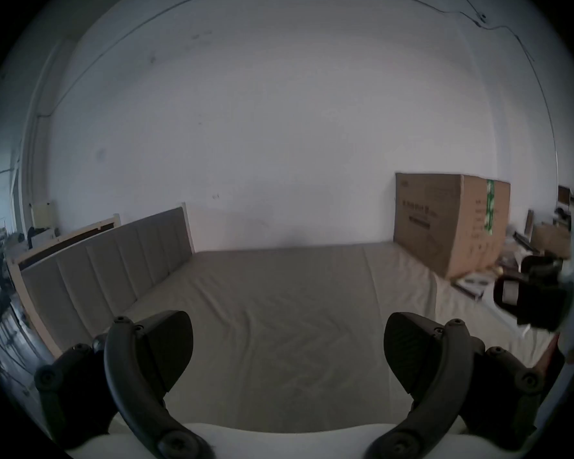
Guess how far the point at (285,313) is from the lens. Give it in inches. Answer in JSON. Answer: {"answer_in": 23.7}
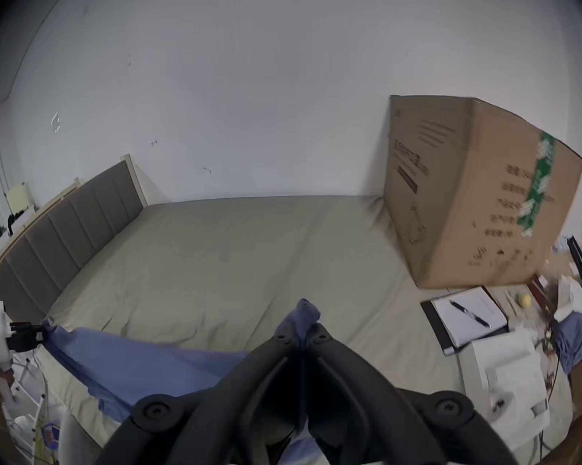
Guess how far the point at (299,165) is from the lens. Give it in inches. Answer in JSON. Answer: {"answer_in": 37.8}
